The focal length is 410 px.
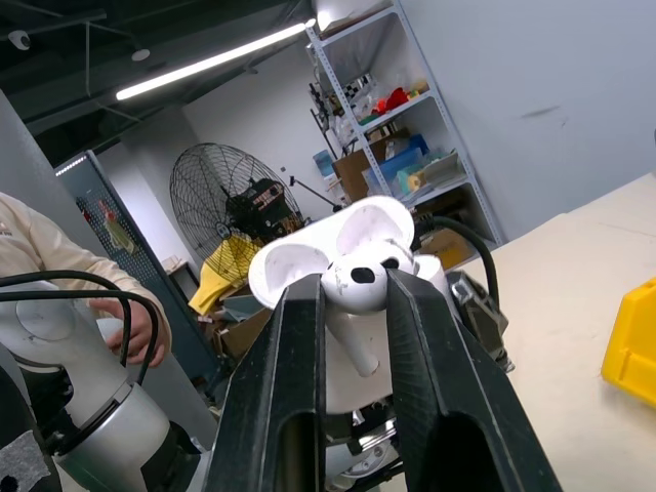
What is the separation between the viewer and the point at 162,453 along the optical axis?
269 mm

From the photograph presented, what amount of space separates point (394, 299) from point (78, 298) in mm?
260

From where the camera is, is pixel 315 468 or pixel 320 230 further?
pixel 320 230

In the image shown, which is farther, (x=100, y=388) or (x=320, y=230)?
(x=100, y=388)

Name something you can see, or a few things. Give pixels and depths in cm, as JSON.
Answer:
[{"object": "earbuds", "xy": [358, 274], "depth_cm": 9.8}]

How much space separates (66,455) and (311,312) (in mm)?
249

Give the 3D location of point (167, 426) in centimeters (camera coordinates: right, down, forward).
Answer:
(-11.0, 12.8, 28.3)

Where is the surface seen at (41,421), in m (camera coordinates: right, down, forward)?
(-0.163, 0.101, 0.230)

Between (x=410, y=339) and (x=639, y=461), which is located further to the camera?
(x=639, y=461)

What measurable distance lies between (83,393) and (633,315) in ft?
1.229

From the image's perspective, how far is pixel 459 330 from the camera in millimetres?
72

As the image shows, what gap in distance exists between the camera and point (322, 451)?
62 mm

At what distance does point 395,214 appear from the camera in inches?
4.80

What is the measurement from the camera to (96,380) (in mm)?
255

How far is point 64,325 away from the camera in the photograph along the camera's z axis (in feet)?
0.792

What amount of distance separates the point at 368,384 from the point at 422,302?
5.3 centimetres

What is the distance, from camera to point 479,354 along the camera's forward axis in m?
0.068

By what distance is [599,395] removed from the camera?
0.334 meters
